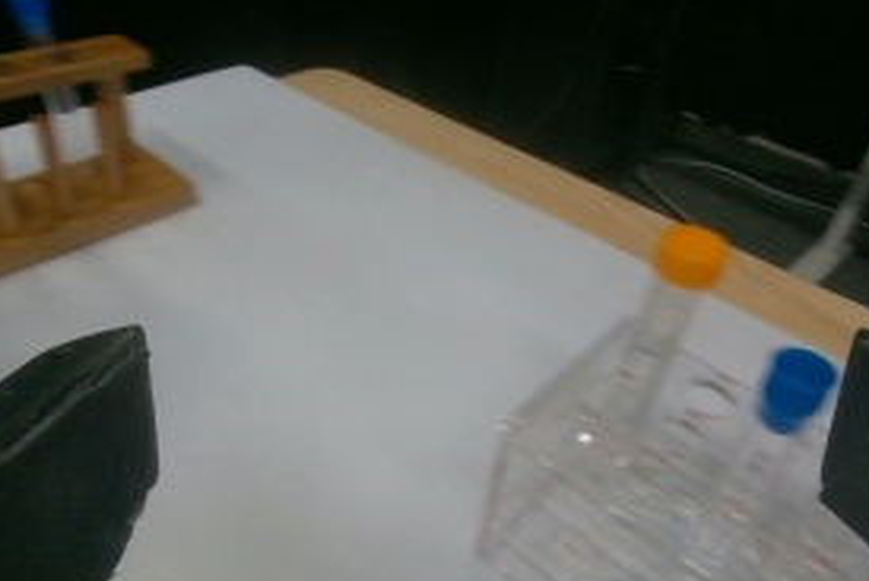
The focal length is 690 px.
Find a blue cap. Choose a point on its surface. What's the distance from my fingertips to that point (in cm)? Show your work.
Where the fingertips would meet: at (472, 353), depth ≈ 11.2 cm
Blue cap: at (797, 379), depth ≈ 17.0 cm
Forward = object depth - fingertip depth = 17.0 - 11.2 = 5.8 cm
Right of the fingertips ≈ 8.5 cm
Down from the fingertips ≈ 1.0 cm
Straight-line distance = sqrt(forward^2 + right^2 + down^2) = sqrt(5.8^2 + 8.5^2 + 1.0^2) = 10.3 cm
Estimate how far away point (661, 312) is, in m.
0.218
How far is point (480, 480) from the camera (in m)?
0.281
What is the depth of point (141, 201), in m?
0.397
